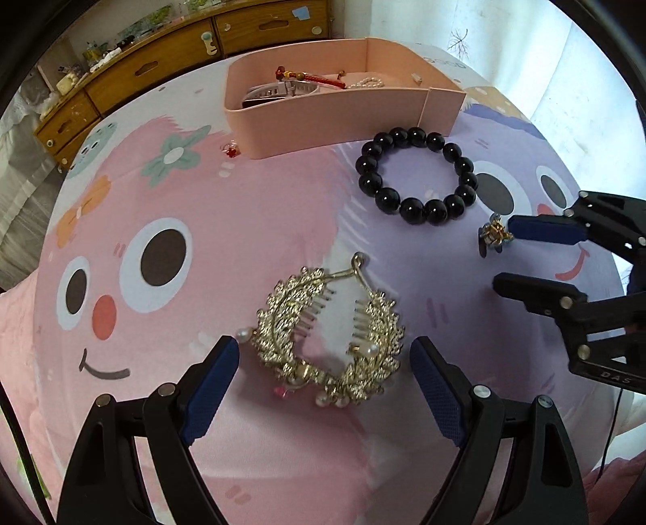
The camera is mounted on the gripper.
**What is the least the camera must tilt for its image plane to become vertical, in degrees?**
Around 68 deg

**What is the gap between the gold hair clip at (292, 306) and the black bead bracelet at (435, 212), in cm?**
Around 2.9 centimeters

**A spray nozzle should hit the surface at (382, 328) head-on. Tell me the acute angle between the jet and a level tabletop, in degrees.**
Around 81 deg

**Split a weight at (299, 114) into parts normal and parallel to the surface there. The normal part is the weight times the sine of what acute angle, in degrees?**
Around 1 deg

